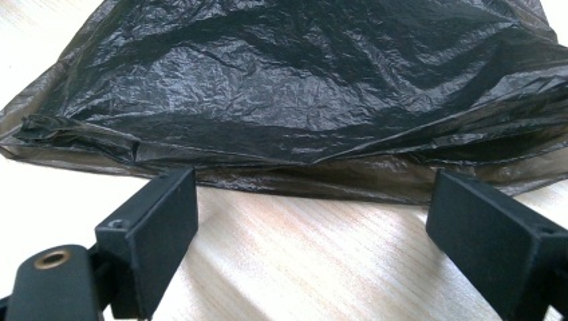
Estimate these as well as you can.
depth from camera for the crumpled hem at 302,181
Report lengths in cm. 13.2
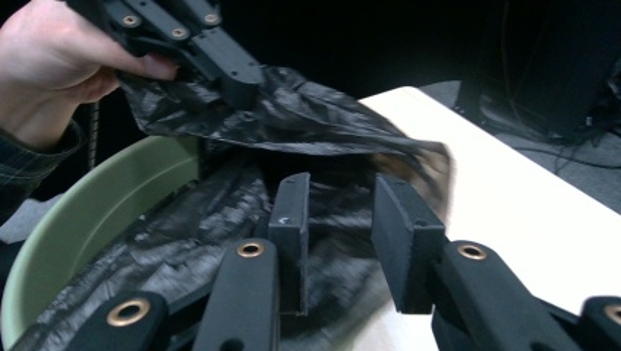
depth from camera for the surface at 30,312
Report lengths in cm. 16.2
